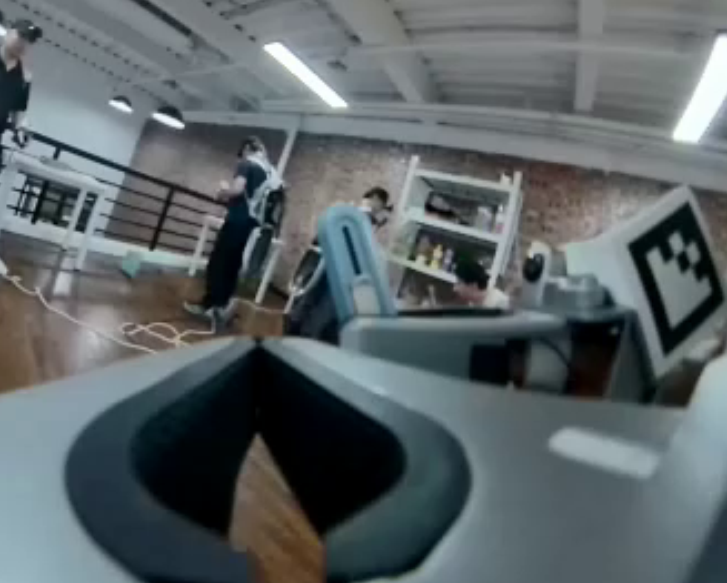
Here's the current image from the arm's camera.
1. How far off is the point at [227, 1] from whoever took this picture?
[A] 3.54 meters
[B] 2.32 meters
[C] 5.42 meters
[B] 2.32 meters
2. Which is further into the scene, the point at [456, 5] or the point at [130, 127]?
[A] the point at [456, 5]
[B] the point at [130, 127]
[B] the point at [130, 127]
3. Looking at this photo, what's the depth of the point at [105, 270]?
[A] 3.70 meters
[B] 2.55 meters
[B] 2.55 meters
